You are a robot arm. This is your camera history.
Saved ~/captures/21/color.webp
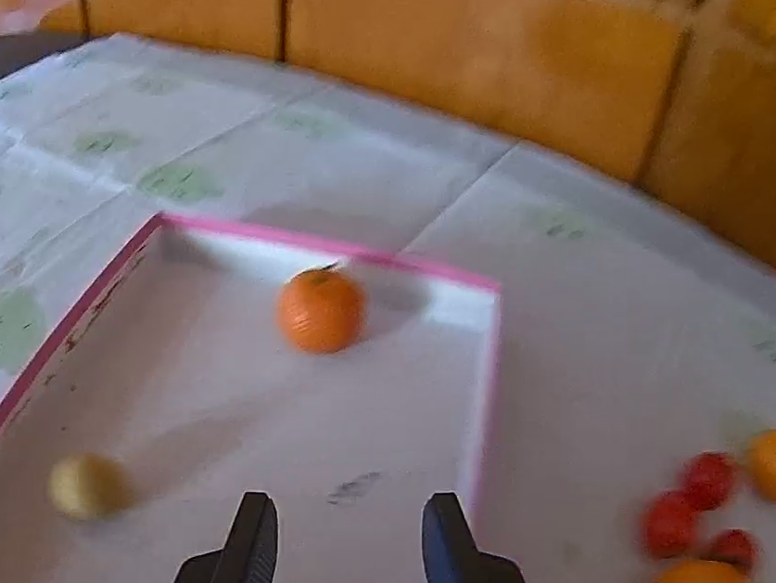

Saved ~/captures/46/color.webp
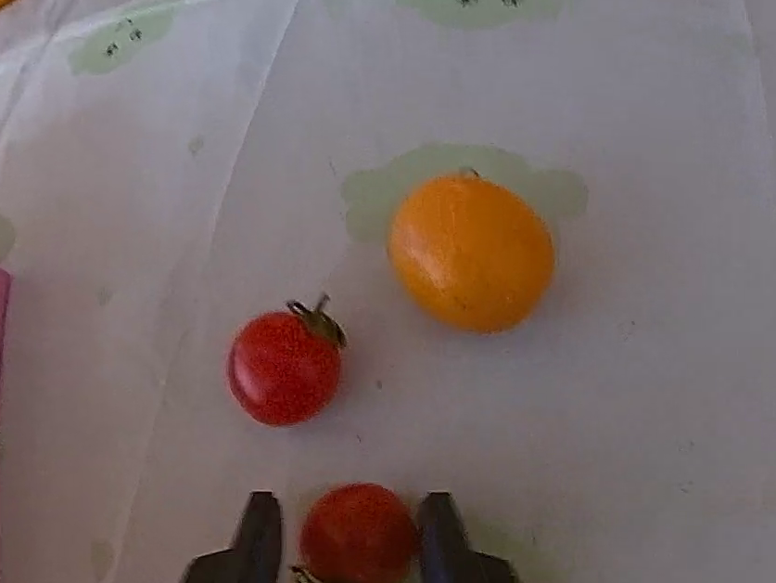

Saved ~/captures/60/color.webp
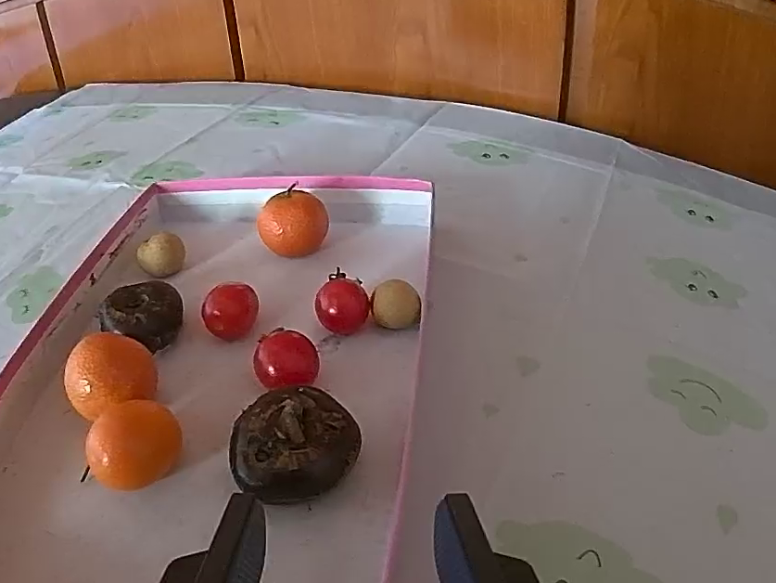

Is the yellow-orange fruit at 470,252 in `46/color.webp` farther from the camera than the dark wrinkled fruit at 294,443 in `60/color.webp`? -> no
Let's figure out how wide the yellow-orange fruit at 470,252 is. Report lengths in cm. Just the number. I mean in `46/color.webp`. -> 3.8
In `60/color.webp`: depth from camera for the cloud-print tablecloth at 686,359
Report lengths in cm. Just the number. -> 25.8
